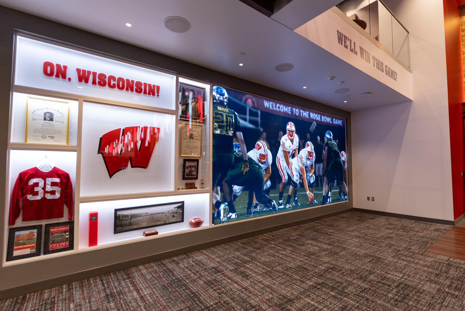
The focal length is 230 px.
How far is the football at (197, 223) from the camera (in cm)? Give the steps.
Endpoints: (189, 222), (203, 222)
Real size: about 23.2 cm
Apparent size = 203 - 189 = 14 px
Depth = focal length * real size / apparent size = 230 * 23.2 / 14 = 381.1 cm
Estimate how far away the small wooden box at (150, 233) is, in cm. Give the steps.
Endpoints: (143, 234), (158, 232)
Real size: about 22.1 cm
Apparent size = sqrt((158 - 143)^2 + (234 - 232)^2) = 15 px
Depth = focal length * real size / apparent size = 230 * 22.1 / 15 = 338.9 cm
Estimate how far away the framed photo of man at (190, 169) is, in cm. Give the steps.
Endpoints: (190, 159), (190, 179)
Real size: about 34.3 cm
Apparent size = 179 - 159 = 20 px
Depth = focal length * real size / apparent size = 230 * 34.3 / 20 = 394.4 cm
